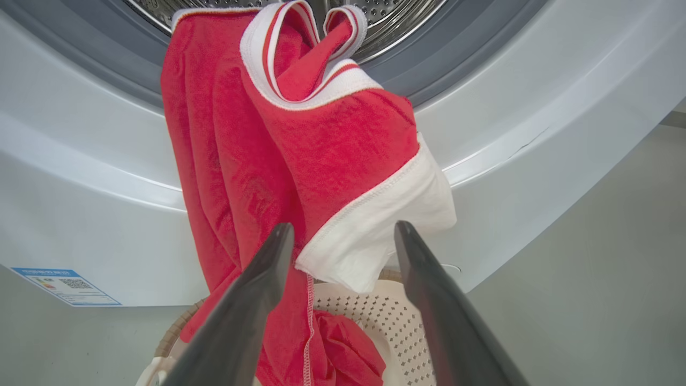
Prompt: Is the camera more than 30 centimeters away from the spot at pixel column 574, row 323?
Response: yes

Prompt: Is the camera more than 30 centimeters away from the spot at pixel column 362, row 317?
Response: yes

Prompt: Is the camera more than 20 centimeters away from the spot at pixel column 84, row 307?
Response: yes

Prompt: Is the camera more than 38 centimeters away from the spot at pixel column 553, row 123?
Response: no

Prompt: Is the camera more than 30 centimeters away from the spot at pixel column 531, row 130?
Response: no

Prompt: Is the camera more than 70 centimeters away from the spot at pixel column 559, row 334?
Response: no

